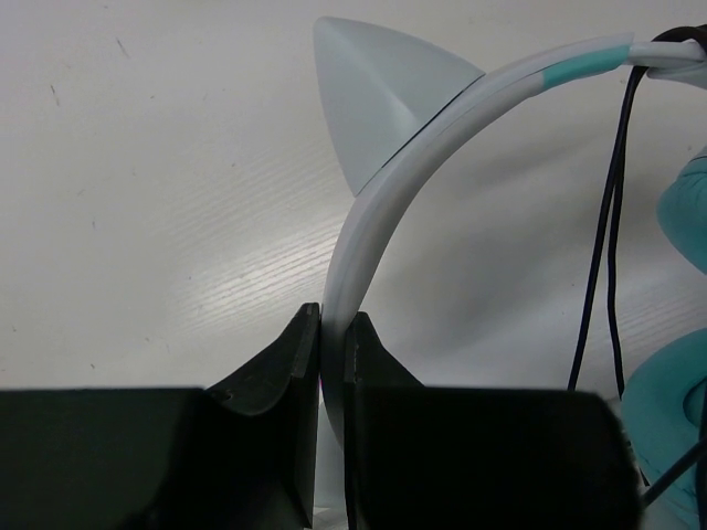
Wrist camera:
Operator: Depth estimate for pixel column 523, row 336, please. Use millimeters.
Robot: 301 millimeters, roughly.
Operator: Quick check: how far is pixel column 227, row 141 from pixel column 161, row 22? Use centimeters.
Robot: About 10.1 centimeters.
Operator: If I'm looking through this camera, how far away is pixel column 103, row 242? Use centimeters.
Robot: It's roughly 32.8 centimeters from the lens.
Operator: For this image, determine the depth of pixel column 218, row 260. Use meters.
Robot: 0.320 meters from the camera.
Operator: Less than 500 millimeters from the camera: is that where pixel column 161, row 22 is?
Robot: Yes
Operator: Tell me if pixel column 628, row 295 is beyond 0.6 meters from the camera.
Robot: No
